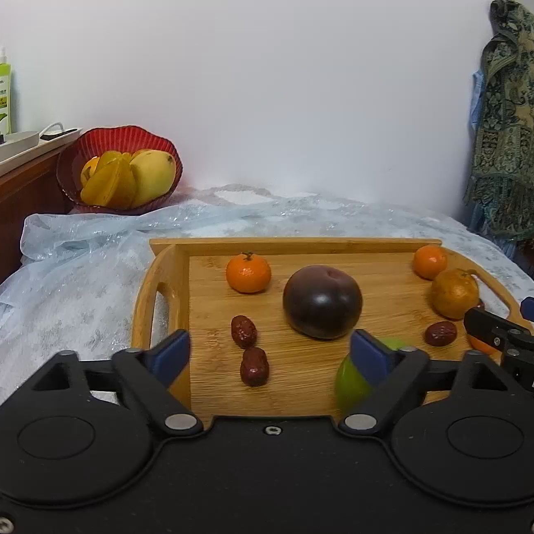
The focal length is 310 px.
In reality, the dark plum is 63 millimeters wide.
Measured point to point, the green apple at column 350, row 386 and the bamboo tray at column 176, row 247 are 219 millimeters apart.
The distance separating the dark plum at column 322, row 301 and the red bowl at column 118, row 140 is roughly 489 millimeters.
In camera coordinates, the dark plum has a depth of 220 millimeters.
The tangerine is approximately 41 millimeters in width.
